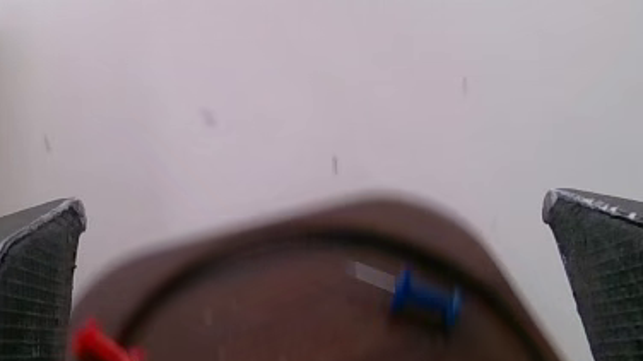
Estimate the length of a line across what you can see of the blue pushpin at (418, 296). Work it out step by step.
True size ~ 2.1 cm
Edges: (356, 277), (459, 309)
Size in the image = sqrt((459 - 356)**2 + (309 - 277)**2) = 108 px
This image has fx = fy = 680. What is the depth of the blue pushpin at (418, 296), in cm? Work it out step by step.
Distance = focal length * true size / size in the image = 680 * 2.1 / 108 = 13.2 cm
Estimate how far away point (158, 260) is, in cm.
14.4
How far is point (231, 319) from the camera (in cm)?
13.5
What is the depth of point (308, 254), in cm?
14.5
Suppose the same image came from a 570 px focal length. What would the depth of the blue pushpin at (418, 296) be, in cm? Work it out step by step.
Distance = focal length * true size / size in the image = 570 * 2.1 / 108 = 11.1 cm
